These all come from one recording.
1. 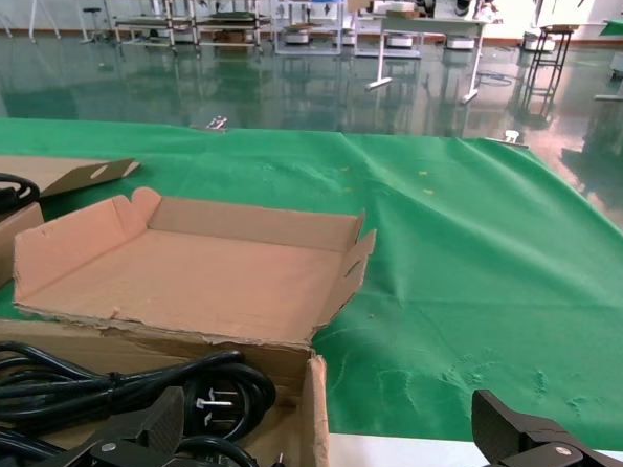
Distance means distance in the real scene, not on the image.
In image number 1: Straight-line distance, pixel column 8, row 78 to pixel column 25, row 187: 487 cm.
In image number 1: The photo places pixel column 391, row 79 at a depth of 390 cm.
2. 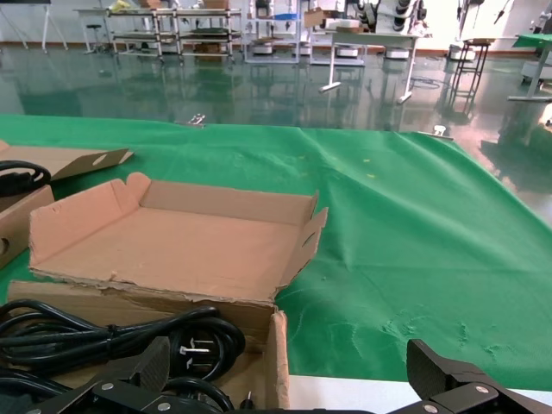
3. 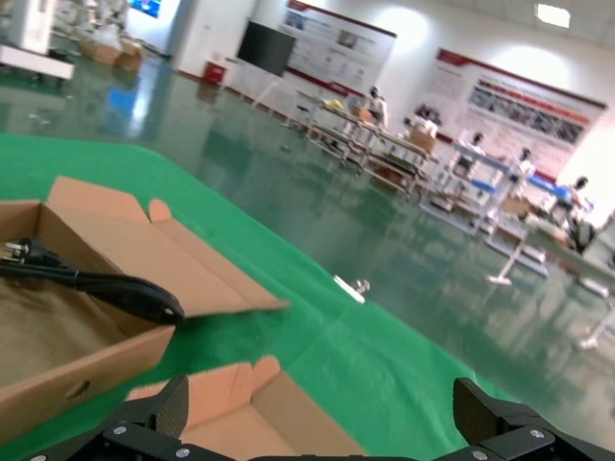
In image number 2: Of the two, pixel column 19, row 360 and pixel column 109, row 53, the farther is pixel column 109, row 53.
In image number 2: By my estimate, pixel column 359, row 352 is 27 cm from the camera.
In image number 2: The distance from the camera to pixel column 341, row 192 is 48 cm.
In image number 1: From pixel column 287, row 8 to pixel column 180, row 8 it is 145 cm.
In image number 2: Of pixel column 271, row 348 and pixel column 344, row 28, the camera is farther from pixel column 344, row 28.
